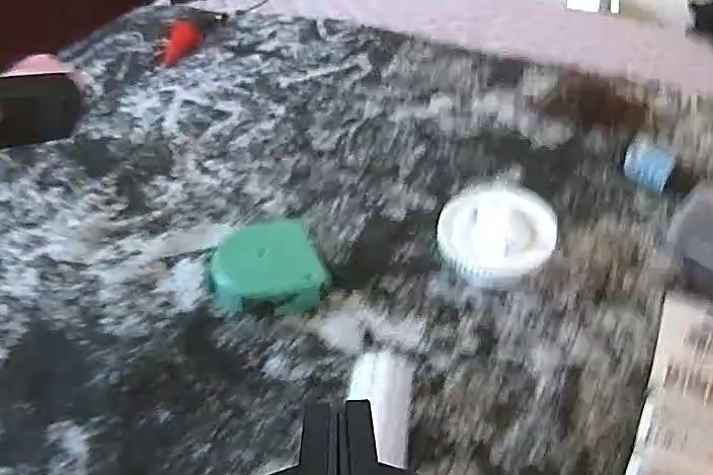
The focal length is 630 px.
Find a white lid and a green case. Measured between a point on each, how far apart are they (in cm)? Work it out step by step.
White lid: at (497, 230), depth ≈ 31.9 cm
Green case: at (269, 268), depth ≈ 32.4 cm
Offset in the image plane ≈ 12.1 cm
Depth offset = 32.4 - 31.9 = 0.5 cm
Total distance = √(offset in the image plane² + depth offset²) = √(12.1² + 0.5²) = 12.1 cm
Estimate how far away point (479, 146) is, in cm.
40.9
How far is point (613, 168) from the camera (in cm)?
37.9
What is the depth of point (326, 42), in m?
0.54
